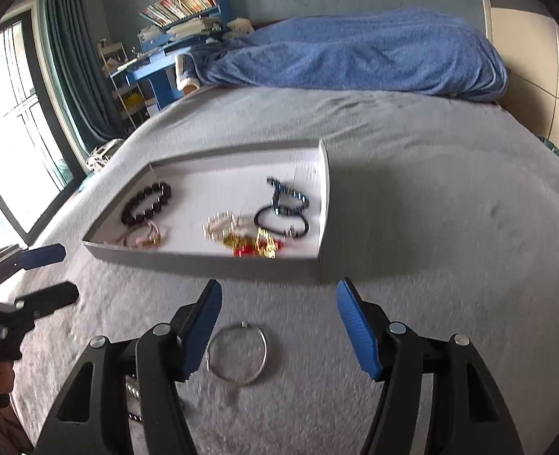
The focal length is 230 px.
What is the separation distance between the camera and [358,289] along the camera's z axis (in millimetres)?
172

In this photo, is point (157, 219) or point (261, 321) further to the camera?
point (157, 219)

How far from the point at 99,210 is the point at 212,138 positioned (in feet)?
0.90

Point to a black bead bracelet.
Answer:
[147,202]

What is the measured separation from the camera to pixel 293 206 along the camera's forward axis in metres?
0.25

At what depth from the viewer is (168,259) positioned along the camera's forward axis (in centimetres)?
18.8

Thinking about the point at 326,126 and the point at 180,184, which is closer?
the point at 180,184

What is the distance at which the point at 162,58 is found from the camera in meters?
1.06

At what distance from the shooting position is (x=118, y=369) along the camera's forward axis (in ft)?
0.19

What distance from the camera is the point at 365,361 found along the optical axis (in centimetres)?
7.0

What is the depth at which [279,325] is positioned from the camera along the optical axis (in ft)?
0.53

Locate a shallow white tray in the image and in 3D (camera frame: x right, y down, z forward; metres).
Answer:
(205, 257), at (-0.057, 0.023, 0.173)

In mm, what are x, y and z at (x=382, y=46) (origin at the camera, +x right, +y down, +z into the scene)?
(396, -688, 615)

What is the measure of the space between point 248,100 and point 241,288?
0.65 metres

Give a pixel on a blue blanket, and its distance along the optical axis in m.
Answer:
[355, 55], 0.630 m

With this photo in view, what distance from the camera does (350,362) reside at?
0.434ft

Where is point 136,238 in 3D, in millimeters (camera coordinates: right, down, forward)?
(-184, 14, 258)

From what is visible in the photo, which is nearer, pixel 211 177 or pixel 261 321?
pixel 261 321

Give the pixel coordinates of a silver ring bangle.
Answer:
(238, 353)

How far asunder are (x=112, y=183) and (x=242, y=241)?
0.38 metres

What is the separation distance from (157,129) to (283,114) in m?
0.38
